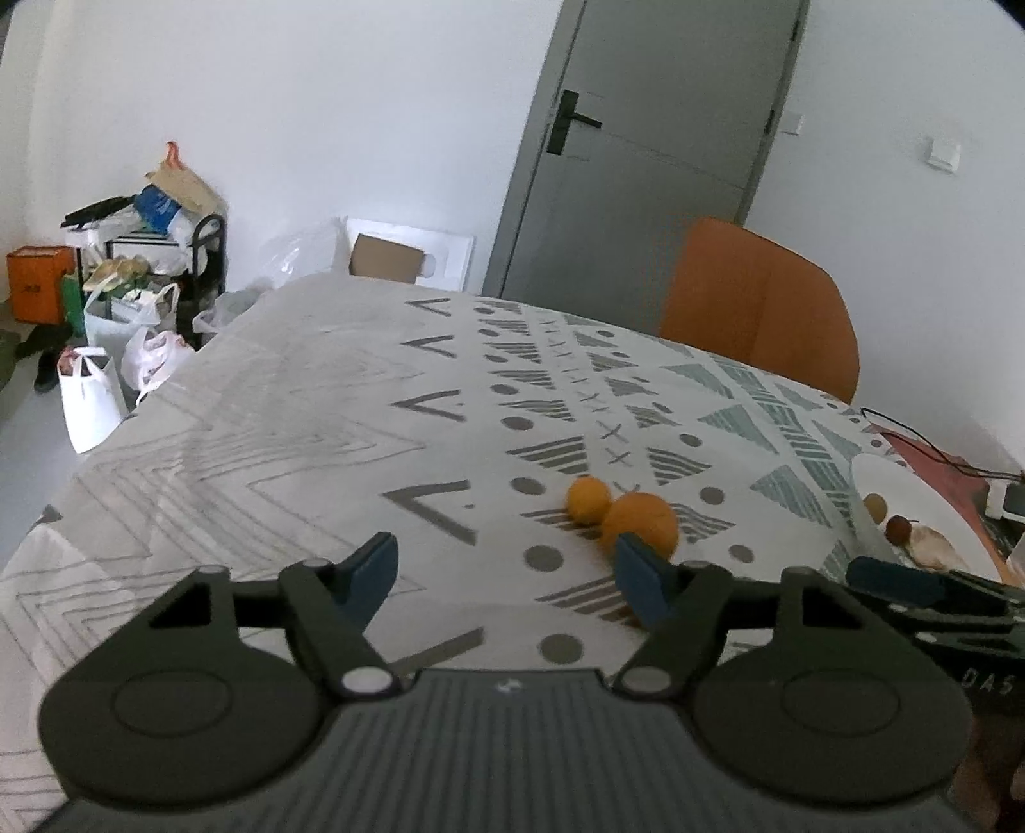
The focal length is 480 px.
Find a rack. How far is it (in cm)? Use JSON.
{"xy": [221, 256], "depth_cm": 144.5}
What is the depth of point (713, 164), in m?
1.420
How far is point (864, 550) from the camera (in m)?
0.260
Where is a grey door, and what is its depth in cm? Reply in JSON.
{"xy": [646, 140], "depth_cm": 137.3}
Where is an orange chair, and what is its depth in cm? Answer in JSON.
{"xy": [763, 306], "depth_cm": 77.4}
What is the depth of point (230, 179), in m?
1.317
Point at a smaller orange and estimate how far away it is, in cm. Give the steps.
Location: (590, 498)
Opposite edges: (580, 525), (595, 478)
Apparent size = sqrt((595 - 580)^2 + (525 - 478)^2) = 49 px
Physical size ≈ 2.5 cm
Distance from the camera = focal length * physical size / apparent size = 480 * 2.5 / 49 = 24.5 cm
